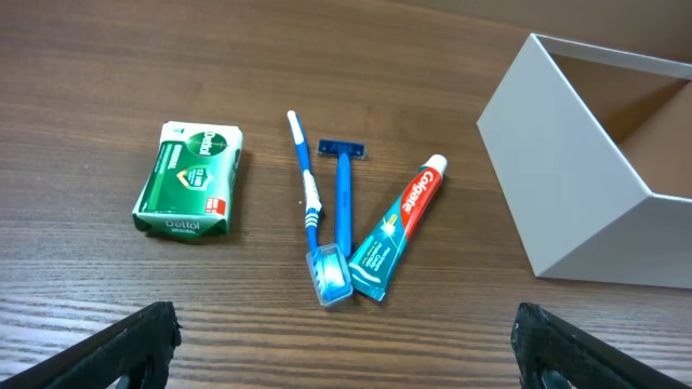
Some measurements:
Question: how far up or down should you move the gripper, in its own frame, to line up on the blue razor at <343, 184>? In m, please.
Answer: Down: 0.040 m.

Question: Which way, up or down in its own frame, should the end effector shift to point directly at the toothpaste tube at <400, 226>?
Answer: Down.

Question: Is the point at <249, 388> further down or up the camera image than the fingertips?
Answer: Down.

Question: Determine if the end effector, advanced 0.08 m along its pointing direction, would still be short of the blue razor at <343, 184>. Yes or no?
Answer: Yes.

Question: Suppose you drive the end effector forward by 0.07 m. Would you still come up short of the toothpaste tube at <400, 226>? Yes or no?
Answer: Yes.

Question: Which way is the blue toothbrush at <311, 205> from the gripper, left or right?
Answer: Left.

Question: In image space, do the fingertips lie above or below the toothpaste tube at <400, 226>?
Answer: Below.

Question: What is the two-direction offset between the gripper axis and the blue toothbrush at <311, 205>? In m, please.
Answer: Left: 0.026 m and down: 0.047 m.

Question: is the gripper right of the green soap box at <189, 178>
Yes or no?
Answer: Yes.

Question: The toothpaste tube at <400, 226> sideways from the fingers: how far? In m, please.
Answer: Right: 0.038 m.

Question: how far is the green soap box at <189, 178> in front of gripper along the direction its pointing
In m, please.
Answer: 0.140 m.

